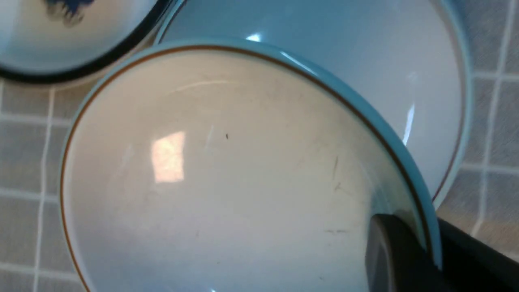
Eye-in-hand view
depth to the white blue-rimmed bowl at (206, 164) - 128 mm.
